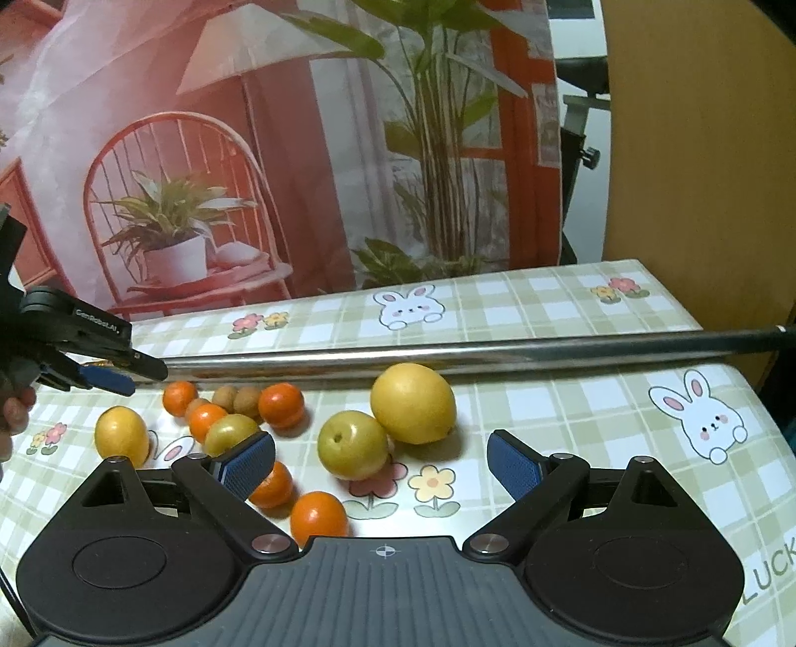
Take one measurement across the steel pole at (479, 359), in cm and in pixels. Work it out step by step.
Real size ≈ 2.7 cm
Edges: (479, 341), (480, 373)
Size in the image = √((480 − 479)² + (373 − 341)²) = 32 px
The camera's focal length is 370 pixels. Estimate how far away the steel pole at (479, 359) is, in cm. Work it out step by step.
Distance = focal length × real size ÷ size in the image = 370 × 2.7 ÷ 32 = 31.2 cm
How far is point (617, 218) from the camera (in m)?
0.44
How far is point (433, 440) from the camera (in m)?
0.25
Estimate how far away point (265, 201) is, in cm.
59.6
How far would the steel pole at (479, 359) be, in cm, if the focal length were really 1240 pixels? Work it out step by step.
Distance = focal length × real size ÷ size in the image = 1240 × 2.7 ÷ 32 = 104.6 cm
